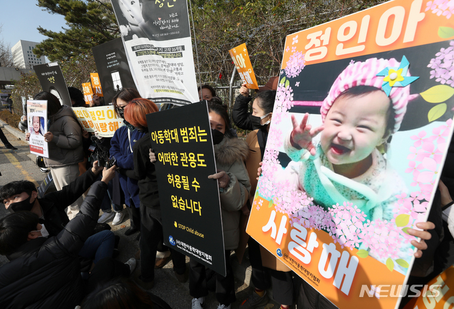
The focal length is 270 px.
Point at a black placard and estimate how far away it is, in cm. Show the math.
Pixel: (188, 184)
Opposite edges: (176, 108), (202, 263)
Size in pixels = √((202 - 176)² + (263 - 108)²) = 157 px
True size ≈ 92.8 cm
Distance = focal length × true size / size in pixels = 270 × 92.8 / 157 = 159.6 cm
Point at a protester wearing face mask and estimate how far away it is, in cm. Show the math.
Pixel: (151, 201)
Opposite edges: (135, 99), (152, 286)
Size in pixels = √((152 - 135)² + (286 - 99)²) = 188 px
True size ≈ 143.3 cm
Distance = focal length × true size / size in pixels = 270 × 143.3 / 188 = 205.8 cm
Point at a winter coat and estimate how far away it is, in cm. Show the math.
Pixel: (235, 189)
Opposite edges: (232, 138), (232, 249)
Size in pixels = 249 - 138 = 111 px
True size ≈ 69.4 cm
Distance = focal length × true size / size in pixels = 270 × 69.4 / 111 = 168.8 cm
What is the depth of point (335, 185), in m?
1.087
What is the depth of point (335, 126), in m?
1.093
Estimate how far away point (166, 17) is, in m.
1.813
